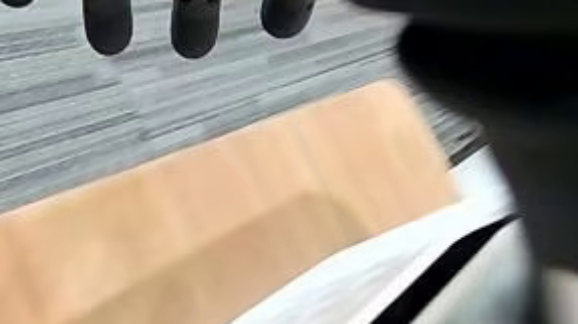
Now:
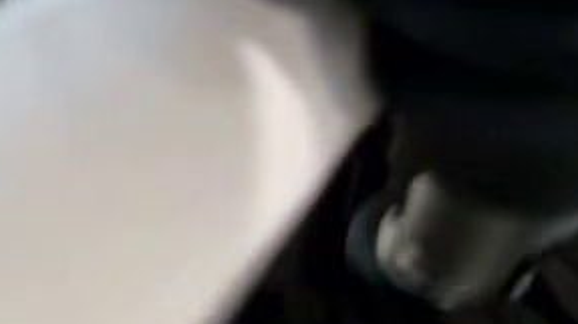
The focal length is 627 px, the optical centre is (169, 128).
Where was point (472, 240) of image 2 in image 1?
on the gripper
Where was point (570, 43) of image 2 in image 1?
on the gripper
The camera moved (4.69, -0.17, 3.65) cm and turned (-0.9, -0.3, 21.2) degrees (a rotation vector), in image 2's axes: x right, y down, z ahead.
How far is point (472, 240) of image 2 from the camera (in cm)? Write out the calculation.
Match in image 1: it moves with the camera, so can't triangulate
Depth by eye ≈ 9.7 cm
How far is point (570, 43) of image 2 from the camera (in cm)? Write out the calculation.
Match in image 1: it moves with the camera, so can't triangulate
Depth by eye ≈ 6.1 cm
